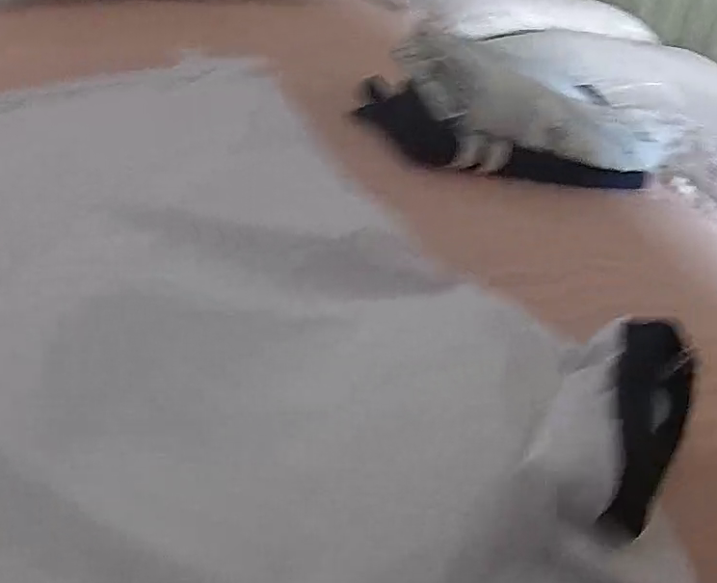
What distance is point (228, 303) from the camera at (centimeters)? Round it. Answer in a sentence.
It's about 21 cm away.

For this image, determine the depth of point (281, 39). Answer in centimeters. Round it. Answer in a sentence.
The camera is 51 cm from point (281, 39).

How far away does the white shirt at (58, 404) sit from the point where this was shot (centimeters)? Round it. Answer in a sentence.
It's about 16 cm away.

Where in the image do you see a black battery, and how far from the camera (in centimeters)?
No black battery in view, so I can't say.

